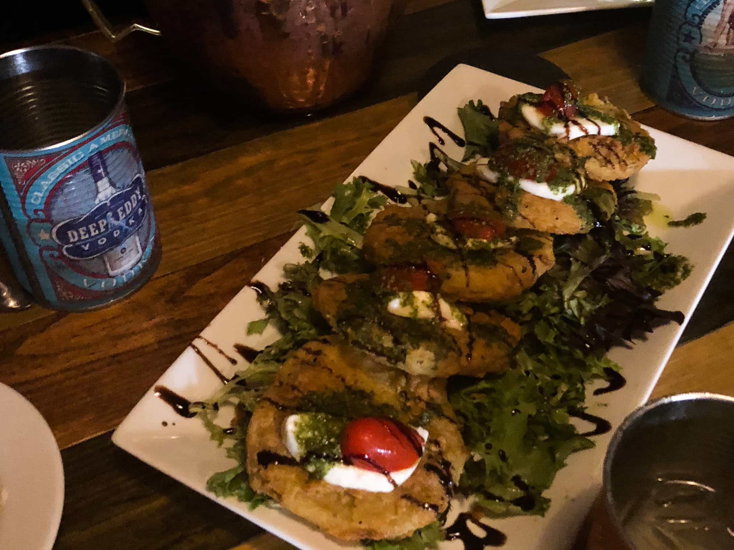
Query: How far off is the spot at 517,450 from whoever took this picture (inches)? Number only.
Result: 20.3
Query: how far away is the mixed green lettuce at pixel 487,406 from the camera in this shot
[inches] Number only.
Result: 21.2
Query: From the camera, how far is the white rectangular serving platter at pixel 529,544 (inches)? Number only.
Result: 19.1
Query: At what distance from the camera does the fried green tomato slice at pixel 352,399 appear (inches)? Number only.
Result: 20.3
